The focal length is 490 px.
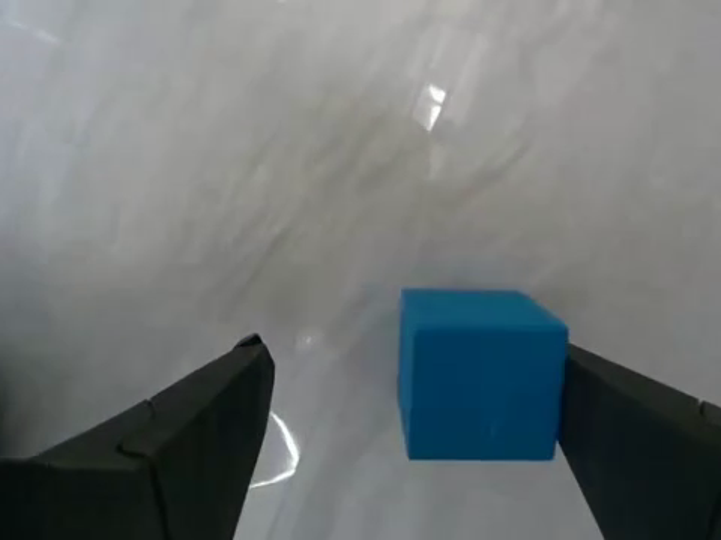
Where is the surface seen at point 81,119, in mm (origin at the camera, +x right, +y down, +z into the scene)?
(-62, -34, 108)

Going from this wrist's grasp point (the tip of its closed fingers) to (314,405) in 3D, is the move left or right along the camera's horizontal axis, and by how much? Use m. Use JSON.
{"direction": "left", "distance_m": 0.023}

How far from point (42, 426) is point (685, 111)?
17.4 centimetres

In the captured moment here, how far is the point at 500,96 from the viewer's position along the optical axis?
0.356 feet

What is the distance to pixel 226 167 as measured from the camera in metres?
0.111

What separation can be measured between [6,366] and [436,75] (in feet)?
0.410

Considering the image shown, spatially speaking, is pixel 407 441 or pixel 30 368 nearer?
pixel 407 441

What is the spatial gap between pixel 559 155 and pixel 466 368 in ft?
0.183

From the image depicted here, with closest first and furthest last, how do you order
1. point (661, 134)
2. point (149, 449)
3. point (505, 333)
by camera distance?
point (149, 449) → point (505, 333) → point (661, 134)

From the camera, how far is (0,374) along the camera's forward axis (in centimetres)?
12.1

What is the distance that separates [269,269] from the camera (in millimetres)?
116

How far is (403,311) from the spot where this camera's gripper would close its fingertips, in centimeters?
1.1

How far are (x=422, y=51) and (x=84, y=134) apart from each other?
7.7 centimetres

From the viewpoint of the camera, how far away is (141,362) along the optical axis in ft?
0.396

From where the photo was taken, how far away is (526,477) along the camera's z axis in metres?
0.130

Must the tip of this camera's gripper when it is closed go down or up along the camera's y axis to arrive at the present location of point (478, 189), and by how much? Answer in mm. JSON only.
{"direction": "up", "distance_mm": 39}

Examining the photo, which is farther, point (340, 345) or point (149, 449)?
point (340, 345)

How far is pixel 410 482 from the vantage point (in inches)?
5.11

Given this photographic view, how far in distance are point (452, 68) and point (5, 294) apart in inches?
4.62

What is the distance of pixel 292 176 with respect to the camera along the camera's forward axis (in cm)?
11.1

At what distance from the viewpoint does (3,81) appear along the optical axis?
10.6cm

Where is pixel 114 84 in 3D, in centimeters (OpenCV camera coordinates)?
(-5.4, -4.1, 10.7)

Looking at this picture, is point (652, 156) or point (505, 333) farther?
point (652, 156)

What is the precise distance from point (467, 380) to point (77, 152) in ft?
0.322

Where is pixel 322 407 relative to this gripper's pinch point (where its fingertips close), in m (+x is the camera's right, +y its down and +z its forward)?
(-0.021, 0.015, 0.015)

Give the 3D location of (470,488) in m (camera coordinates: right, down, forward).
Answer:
(0.030, 0.059, 0.131)

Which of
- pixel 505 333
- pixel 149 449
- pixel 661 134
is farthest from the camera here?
pixel 661 134
